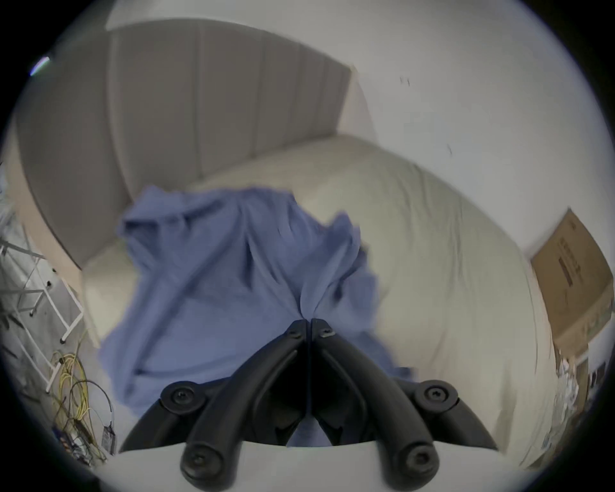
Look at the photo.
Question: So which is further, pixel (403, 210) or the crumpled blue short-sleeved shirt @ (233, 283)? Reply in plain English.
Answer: Pixel (403, 210) lies farther out.

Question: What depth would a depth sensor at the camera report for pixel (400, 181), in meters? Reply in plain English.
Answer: About 0.545 meters from the camera.

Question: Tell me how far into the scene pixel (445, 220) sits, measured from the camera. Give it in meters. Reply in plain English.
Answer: Estimated at 0.447 meters.

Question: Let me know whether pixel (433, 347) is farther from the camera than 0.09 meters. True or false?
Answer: True.

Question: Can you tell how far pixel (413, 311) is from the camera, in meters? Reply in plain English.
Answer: That's 0.227 meters.

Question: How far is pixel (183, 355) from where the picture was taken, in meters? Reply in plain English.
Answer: The depth is 0.160 meters.

